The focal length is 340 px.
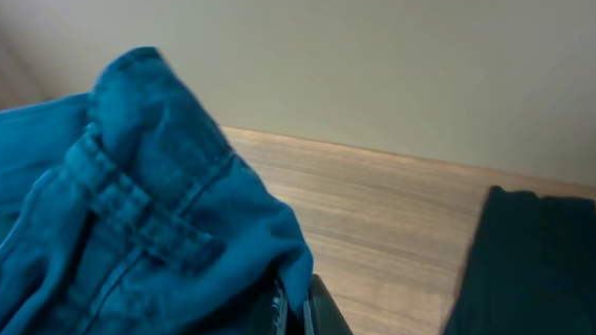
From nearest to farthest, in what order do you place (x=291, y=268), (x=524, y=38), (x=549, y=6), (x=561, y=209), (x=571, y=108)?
1. (x=291, y=268)
2. (x=549, y=6)
3. (x=524, y=38)
4. (x=571, y=108)
5. (x=561, y=209)

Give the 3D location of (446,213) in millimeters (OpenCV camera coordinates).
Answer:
(280, 87, 637)

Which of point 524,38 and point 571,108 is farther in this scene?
point 571,108

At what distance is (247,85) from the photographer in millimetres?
714

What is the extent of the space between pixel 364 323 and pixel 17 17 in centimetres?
96.9

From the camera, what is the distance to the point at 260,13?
1.878ft

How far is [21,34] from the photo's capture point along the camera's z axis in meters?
0.80

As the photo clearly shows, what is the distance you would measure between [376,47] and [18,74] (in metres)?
0.94

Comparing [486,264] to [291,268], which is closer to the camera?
[291,268]

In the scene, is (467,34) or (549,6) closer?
(549,6)

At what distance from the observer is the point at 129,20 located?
2.205 feet

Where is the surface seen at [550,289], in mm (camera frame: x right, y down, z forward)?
(385, 186, 513)

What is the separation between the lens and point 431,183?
68.5 cm

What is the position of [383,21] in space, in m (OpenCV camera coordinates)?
(0.132, -0.225, 0.519)

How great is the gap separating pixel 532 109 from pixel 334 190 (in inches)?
14.74

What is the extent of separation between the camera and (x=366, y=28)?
0.54 meters

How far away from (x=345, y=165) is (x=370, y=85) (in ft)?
0.61

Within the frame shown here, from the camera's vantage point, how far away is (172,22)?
645 mm

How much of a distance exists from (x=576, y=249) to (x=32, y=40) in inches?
47.45

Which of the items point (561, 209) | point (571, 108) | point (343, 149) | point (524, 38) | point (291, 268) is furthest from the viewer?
point (343, 149)

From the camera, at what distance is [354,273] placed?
58.1 centimetres

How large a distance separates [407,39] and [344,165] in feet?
0.95

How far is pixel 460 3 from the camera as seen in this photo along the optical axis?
1.527 ft
